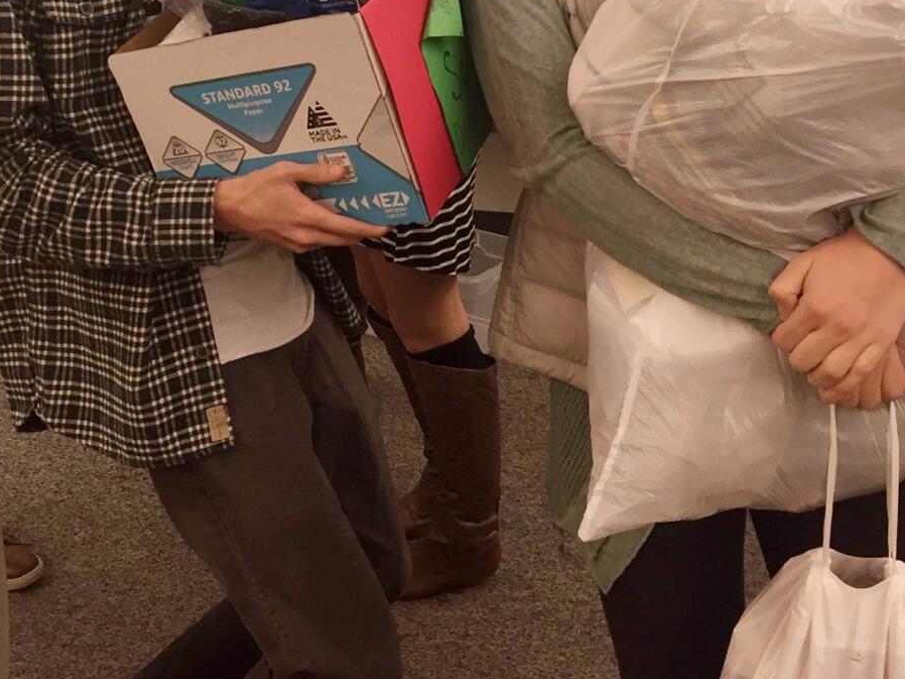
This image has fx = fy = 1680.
### Under 5.2 m from the camera, the brown knee-high boot @ x=460, y=478?
1) No
2) Yes
2) Yes

### dist the brown knee-high boot @ x=460, y=478 to the spot at x=129, y=543?
1) 0.95 m
2) 0.52 m
2) 0.52 m

### Which is the far one, the spot at x=880, y=103 or the spot at x=129, y=543?
1) the spot at x=880, y=103
2) the spot at x=129, y=543
2) the spot at x=129, y=543

### What depth would a depth sensor at the camera report for the spot at x=433, y=20?
1) 5.84 m
2) 0.82 m
3) 3.04 m
4) 1.58 m
4) 1.58 m

### Compute the norm of the vector from the spot at x=153, y=382 to the spot at x=880, y=103.
1) 0.48 m
2) 0.72 m
2) 0.72 m

### What is the distance between the camera and the spot at x=153, y=382?
1) 0.86 m
2) 1.63 m
3) 3.07 m
2) 1.63 m

